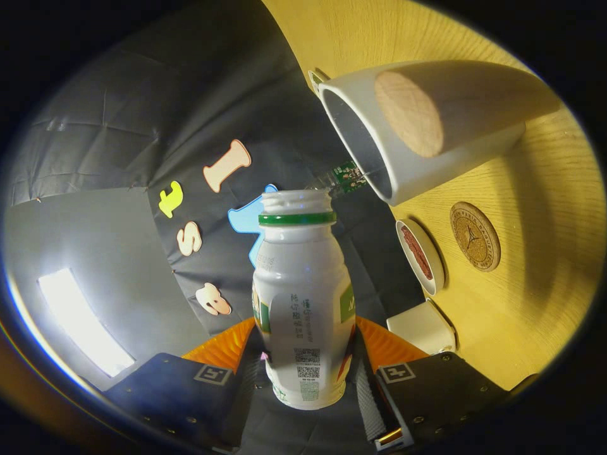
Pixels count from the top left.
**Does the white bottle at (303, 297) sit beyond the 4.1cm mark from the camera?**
yes

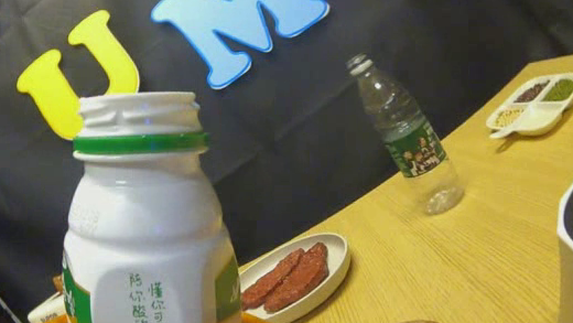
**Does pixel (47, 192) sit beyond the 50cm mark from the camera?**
yes

